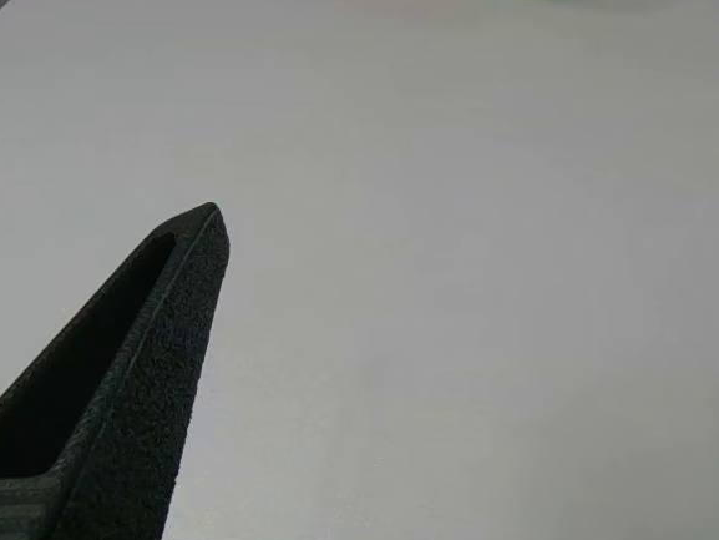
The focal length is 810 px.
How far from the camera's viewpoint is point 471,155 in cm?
34.2

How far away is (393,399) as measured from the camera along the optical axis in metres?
0.26

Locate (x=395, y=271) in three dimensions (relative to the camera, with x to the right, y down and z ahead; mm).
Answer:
(14, 0, 297)

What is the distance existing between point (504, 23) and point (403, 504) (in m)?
0.28

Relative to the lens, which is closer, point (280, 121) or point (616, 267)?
point (616, 267)

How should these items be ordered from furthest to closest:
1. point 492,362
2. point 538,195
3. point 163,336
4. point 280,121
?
1. point 280,121
2. point 538,195
3. point 492,362
4. point 163,336

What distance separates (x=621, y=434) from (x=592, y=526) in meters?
0.03

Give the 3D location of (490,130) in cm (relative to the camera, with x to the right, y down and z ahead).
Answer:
(5.9, -6.2, 35.4)

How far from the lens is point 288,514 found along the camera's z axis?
233 mm

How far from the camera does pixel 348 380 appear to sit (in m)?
0.26

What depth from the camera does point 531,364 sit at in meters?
0.26

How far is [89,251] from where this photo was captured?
1.032 feet

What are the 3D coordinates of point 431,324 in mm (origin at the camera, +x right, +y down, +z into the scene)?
(26, 19, 278)

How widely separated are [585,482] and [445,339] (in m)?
0.07

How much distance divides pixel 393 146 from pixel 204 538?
18.3 cm

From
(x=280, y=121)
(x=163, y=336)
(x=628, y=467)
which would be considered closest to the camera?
(x=163, y=336)

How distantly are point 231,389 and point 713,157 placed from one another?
223 millimetres

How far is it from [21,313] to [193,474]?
9.4 cm

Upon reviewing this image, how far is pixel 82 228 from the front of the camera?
324mm

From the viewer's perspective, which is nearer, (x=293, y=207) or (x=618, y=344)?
(x=618, y=344)

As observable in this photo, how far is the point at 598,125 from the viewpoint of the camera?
0.35 m

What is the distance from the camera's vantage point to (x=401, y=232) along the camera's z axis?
1.019ft
